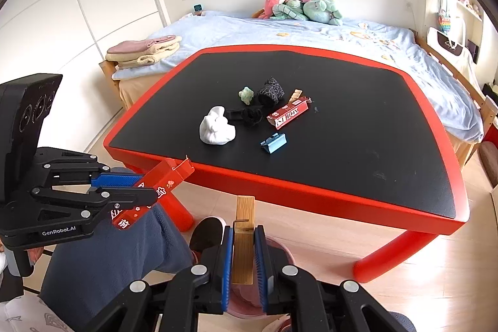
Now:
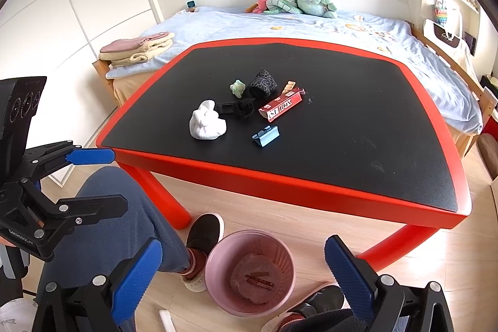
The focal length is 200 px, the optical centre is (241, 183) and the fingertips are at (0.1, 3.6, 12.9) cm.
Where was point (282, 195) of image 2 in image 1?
[288, 200]
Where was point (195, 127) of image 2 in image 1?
[205, 133]
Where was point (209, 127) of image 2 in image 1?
[219, 133]
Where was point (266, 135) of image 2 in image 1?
[274, 142]
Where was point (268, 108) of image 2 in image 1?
[276, 115]
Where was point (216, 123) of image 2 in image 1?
[225, 129]
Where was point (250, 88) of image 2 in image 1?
[259, 96]
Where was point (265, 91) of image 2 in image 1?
[273, 99]
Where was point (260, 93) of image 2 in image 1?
[269, 101]
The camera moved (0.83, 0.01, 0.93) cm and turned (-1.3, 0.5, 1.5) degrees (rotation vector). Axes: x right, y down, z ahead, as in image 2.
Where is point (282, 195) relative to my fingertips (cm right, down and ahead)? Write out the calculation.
Match in image 1: (288, 200)
Lens distortion: small
Without the rotation = (288, 200) rotated by (1.3, -0.5, -1.5) degrees = (286, 194)
Shift in x = 286 - 282 = 4 px, too small to triangulate
Estimated depth ≈ 24.1 cm
Right of the camera = (x - centre x) * depth / focal length = (282 - 241) * 24.1 / 200 = 4.9 cm
Down from the camera = (y - centre y) * depth / focal length = (195 - 183) * 24.1 / 200 = 1.4 cm
From the fingertips = (right, down, depth) - fingertips = (4.9, 1.4, 24.1) - (0.1, 3.6, 12.9) = (4.8, -2.2, 11.2) cm
Would closing now pinch that exact spot? no
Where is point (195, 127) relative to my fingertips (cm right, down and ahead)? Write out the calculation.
Match in image 1: (205, 133)
Lens distortion: small
Without the rotation = (205, 133) rotated by (1.3, -0.5, -1.5) degrees = (202, 129)
Shift in x = 202 - 195 = 7 px, too small to triangulate
Estimated depth ≈ 25.9 cm
Right of the camera ≈ -6.3 cm
Down from the camera ≈ -7.6 cm
From the fingertips = (right, down, depth) - fingertips = (-6.3, -7.6, 25.9) - (0.1, 3.6, 12.9) = (-6.4, -11.2, 13.0) cm
Would closing now pinch that exact spot? no
